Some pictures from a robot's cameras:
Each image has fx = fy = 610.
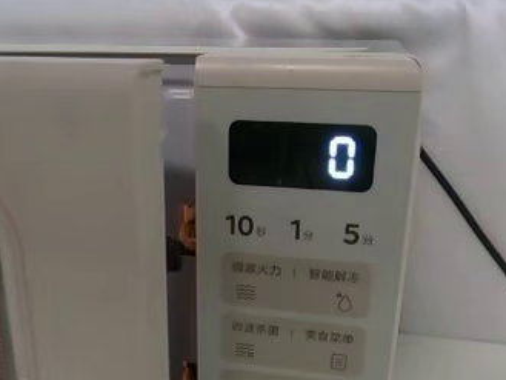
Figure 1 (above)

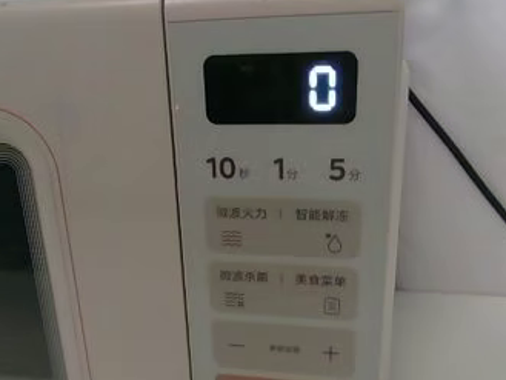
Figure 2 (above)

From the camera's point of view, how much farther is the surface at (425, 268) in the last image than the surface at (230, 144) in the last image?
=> About 32.4 cm.
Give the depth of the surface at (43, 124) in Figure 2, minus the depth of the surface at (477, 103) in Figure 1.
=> -25.9 cm.
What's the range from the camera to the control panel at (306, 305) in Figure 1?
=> About 23.7 cm.
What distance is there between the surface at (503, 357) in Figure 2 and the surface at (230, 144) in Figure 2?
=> About 32.4 cm.
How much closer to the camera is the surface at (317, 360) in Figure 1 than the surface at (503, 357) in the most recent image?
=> 20.1 cm.
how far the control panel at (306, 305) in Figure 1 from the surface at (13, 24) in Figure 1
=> About 44.6 cm.
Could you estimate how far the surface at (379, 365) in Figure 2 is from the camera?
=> About 23.9 cm.
